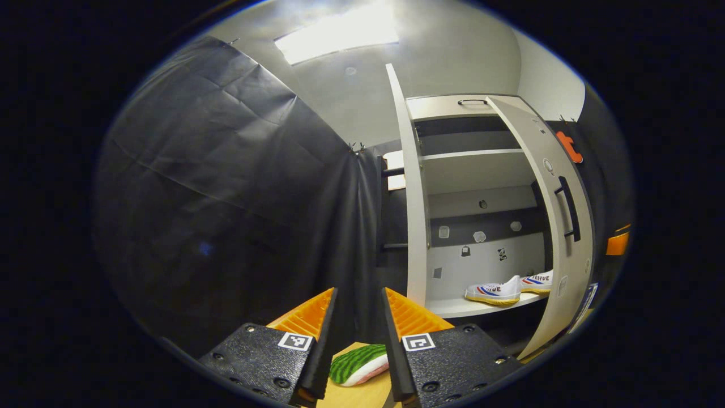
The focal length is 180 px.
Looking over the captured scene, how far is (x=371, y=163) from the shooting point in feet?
3.699

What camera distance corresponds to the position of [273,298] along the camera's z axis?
457mm

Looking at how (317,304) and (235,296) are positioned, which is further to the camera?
(235,296)

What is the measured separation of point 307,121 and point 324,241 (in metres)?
0.644

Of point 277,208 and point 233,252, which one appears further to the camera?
point 277,208

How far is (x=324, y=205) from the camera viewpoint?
0.797 m

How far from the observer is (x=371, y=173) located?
43.03 inches

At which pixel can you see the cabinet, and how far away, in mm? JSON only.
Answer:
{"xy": [481, 170], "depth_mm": 474}

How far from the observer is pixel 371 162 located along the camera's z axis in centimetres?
112.7

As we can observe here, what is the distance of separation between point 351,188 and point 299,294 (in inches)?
27.45

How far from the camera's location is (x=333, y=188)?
2.914 feet

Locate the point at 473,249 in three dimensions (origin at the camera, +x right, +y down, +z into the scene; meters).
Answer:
(0.392, 0.169, 0.533)

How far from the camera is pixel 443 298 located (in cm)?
49.8

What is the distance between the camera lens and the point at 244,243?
421 millimetres

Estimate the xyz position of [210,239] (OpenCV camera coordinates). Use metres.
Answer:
(-0.376, 0.093, 0.328)

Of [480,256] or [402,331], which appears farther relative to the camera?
[480,256]

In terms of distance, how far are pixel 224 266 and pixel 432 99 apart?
908 mm

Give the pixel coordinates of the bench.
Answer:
(359,394)

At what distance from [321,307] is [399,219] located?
0.782 m
